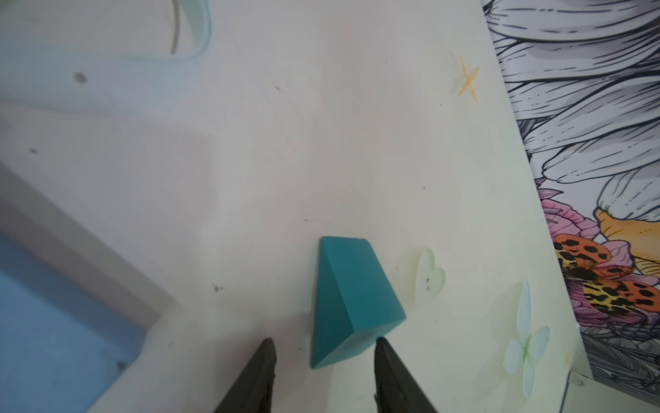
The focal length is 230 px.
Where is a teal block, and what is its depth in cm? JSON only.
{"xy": [358, 306], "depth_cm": 9.5}
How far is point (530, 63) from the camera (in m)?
0.209
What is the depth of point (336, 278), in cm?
9.7
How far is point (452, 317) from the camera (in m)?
0.166
